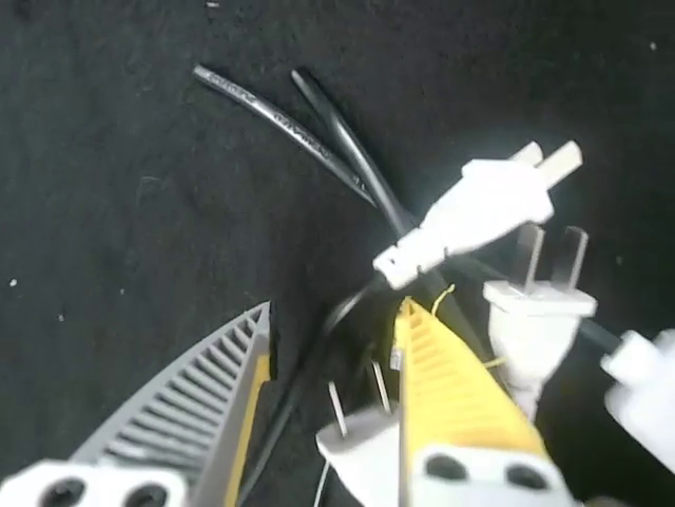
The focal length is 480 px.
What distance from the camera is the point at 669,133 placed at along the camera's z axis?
0.370 ft

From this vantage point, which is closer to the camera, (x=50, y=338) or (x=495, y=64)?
(x=495, y=64)

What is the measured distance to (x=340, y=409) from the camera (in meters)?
0.128

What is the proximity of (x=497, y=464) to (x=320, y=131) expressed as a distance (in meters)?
0.086

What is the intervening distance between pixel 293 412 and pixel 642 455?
89 millimetres

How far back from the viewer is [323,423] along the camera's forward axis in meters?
0.131

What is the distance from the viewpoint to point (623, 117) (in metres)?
0.114

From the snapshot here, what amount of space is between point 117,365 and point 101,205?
0.046m

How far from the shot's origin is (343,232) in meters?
0.126

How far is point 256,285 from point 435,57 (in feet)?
0.245

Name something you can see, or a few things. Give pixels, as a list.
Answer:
- white plug (475, 211)

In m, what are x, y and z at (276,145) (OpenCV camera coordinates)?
(-0.013, -0.027, 0.127)

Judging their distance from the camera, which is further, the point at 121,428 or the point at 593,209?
the point at 593,209

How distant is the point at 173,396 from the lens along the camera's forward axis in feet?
0.303

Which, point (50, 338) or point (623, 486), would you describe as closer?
point (623, 486)

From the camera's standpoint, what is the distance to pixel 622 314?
11.7 centimetres

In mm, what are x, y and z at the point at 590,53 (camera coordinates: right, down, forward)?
(63, -46, 114)

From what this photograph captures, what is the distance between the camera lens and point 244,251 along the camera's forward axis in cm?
13.1
